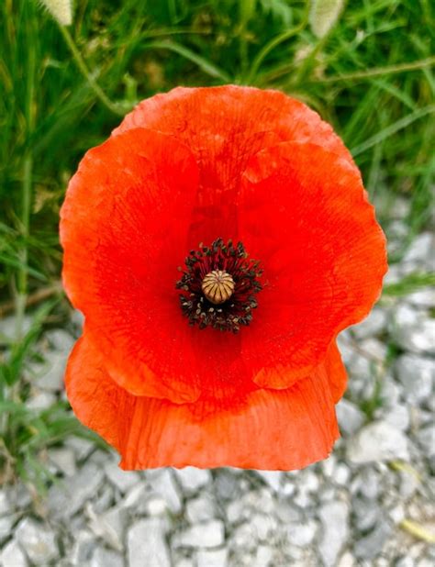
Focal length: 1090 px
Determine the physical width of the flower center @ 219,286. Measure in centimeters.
1.9 centimeters

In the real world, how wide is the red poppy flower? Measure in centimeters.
6.7 centimeters

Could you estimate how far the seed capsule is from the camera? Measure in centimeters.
23.8 centimeters

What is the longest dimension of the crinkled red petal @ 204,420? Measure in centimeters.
5.5 centimeters

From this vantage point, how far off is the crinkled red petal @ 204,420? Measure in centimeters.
22.2 centimeters

